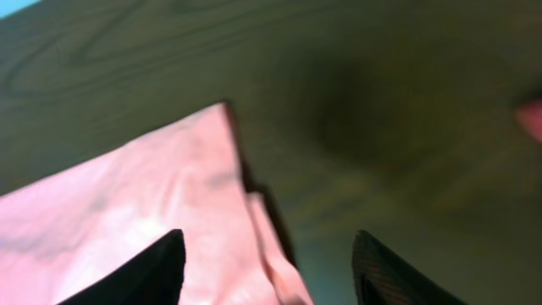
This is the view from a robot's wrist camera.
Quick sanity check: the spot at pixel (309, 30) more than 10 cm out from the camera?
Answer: yes
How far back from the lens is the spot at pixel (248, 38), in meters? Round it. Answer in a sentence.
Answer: The camera sees the spot at pixel (248, 38) at a depth of 0.26 m.
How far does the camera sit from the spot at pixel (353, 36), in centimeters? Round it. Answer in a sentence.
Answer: From where the picture was taken, the spot at pixel (353, 36) is about 24 cm away.
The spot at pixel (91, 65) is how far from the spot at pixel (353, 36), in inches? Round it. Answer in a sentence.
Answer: The spot at pixel (353, 36) and the spot at pixel (91, 65) are 11 in apart.
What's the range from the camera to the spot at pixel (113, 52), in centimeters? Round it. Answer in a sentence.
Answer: The spot at pixel (113, 52) sits 30 cm from the camera.
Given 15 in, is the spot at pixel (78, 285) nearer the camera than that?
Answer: yes
